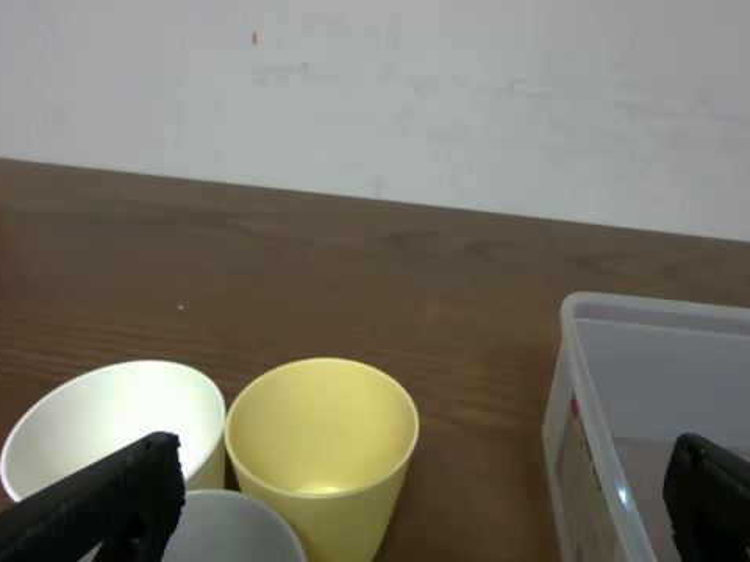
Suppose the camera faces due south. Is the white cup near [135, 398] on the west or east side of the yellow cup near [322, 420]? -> east
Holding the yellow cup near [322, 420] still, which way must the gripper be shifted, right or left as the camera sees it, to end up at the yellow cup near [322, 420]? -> left
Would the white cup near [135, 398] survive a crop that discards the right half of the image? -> yes
